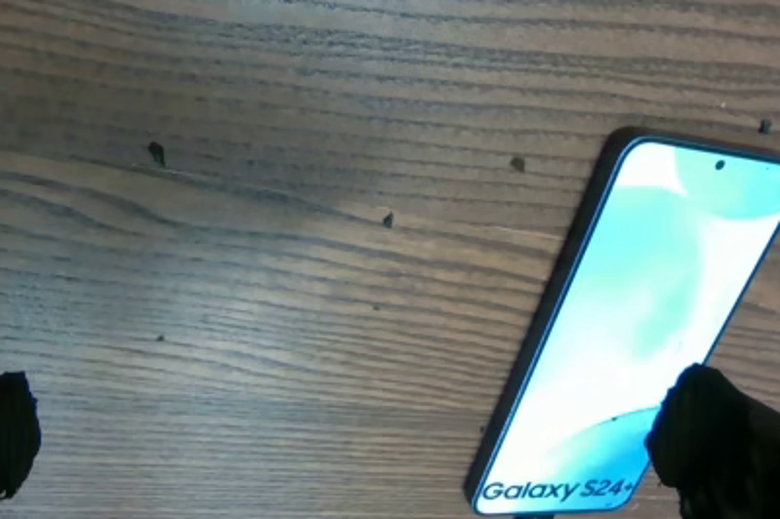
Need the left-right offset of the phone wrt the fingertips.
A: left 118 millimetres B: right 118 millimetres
B
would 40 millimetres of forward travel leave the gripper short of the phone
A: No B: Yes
B
